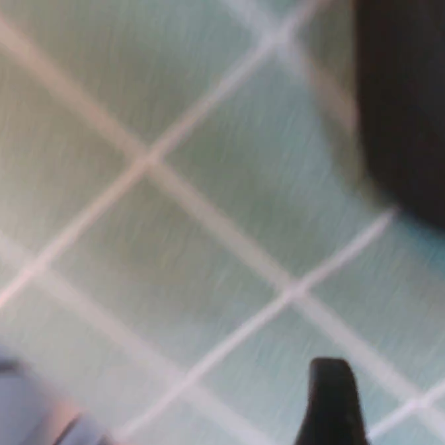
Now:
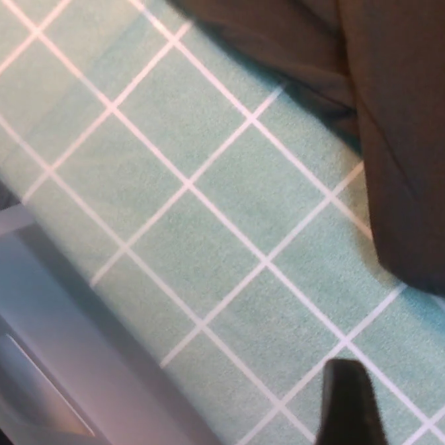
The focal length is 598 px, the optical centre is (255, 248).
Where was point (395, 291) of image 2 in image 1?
[386, 217]
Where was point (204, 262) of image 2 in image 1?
[25, 158]
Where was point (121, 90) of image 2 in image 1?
out of view
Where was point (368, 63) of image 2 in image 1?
out of view
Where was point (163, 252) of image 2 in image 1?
out of view
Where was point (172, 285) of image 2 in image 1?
out of view
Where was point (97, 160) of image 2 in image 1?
out of view
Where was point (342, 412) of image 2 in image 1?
on the gripper
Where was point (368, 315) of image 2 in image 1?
[336, 254]
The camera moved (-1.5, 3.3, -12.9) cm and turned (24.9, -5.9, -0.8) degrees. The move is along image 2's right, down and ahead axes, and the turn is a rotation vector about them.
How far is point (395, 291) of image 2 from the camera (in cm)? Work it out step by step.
Match in image 1: (386, 217)
Lens distortion: small
Without the rotation = (386, 217) rotated by (-24.9, 5.9, 0.8) degrees = (465, 495)
Parallax in y = 495 - 291 = 204 px
Pixels from centre = 495 - 248 = 247 px
Depth = (focal length × move down - pixels from centre × move ahead) / parallax = (598 × 3.3 - 247 × (-12.9)) / 204 = (1973.4 - (-3186.3)) / 204 = 5159.7 / 204 = 25.3 cm
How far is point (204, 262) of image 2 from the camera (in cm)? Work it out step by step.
Match in image 1: (25, 158)
Lens distortion: small
Without the rotation = (25, 158) rotated by (-24.9, 5.9, 0.8) degrees = (88, 419)
Parallax in y = 419 - 262 = 157 px
Pixels from centre = 419 - 248 = 171 px
Depth = (focal length × move down - pixels from centre × move ahead) / parallax = (598 × 3.3 - 171 × (-12.9)) / 157 = (1973.4 - (-2205.9)) / 157 = 4179.3 / 157 = 26.6 cm
